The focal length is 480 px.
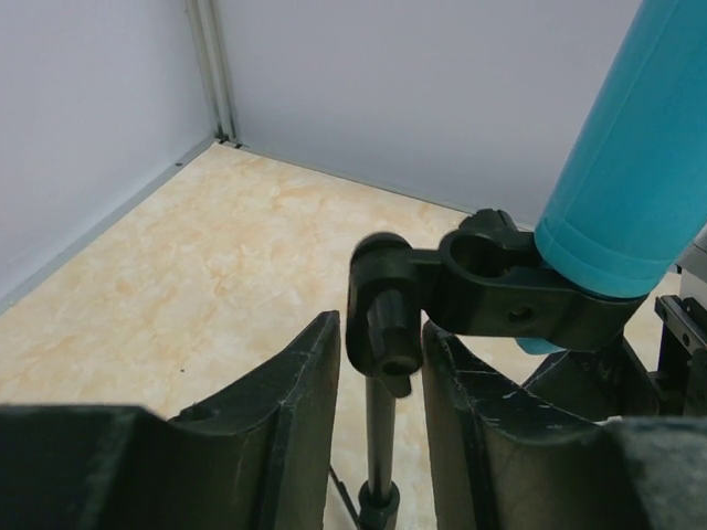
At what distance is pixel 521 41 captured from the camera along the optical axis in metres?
0.52

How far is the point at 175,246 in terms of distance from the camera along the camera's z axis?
564mm

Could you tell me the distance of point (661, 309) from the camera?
223mm

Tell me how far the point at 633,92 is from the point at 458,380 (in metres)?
0.06

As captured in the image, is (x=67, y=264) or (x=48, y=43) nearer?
(x=48, y=43)

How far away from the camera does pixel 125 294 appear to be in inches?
20.15

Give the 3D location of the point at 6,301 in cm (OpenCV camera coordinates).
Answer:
(-35.8, 3.8, 50.6)

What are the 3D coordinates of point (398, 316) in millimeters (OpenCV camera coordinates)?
(10, 11, 102)

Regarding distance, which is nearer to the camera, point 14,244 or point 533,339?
point 533,339

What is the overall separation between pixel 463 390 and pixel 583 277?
42 mm

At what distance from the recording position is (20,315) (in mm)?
493

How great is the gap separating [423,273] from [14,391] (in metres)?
0.46

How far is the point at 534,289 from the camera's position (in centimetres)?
10.6

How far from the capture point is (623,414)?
264mm

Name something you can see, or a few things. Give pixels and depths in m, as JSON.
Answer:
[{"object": "blue microphone", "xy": [674, 145], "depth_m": 0.082}, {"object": "black clip", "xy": [519, 304], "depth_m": 0.109}]

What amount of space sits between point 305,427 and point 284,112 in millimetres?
695

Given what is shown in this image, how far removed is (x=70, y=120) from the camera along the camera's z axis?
1.768 feet

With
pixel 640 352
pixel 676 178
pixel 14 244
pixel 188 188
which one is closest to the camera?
pixel 676 178
